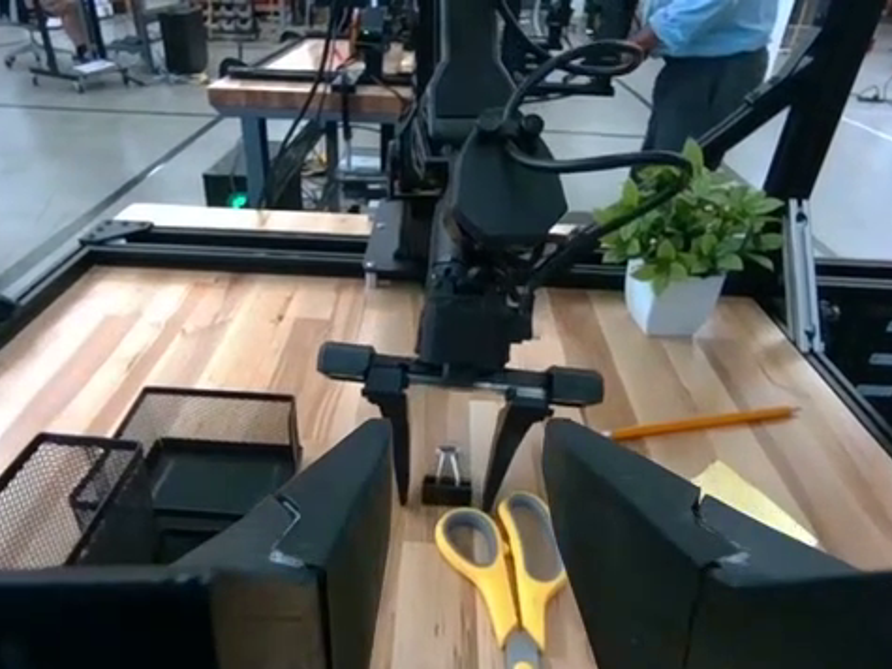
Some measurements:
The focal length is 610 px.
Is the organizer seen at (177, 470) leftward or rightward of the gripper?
left

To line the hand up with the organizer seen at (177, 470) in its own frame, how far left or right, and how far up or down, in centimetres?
left by 18.1 centimetres; down by 16.9 centimetres

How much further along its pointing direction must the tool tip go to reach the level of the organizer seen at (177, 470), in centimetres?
26.4 centimetres

